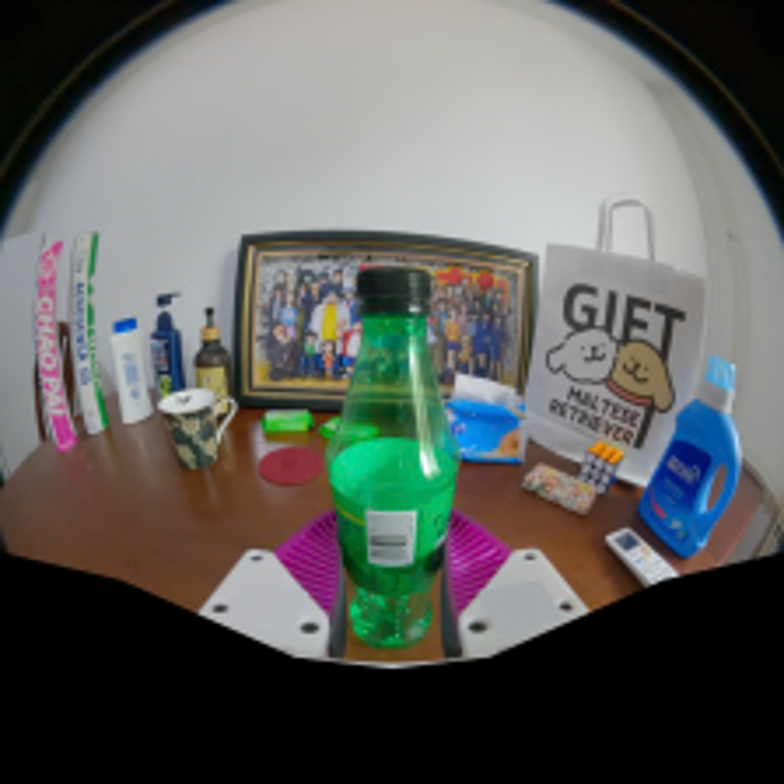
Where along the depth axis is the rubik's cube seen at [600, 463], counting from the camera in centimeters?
I'd estimate 35 centimeters.
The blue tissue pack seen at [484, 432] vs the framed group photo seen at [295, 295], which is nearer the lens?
That's the blue tissue pack.
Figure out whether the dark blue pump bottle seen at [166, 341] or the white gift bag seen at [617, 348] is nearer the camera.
The white gift bag, it seems.
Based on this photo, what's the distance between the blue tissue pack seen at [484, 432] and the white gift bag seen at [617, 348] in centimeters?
I'd say 25 centimeters.
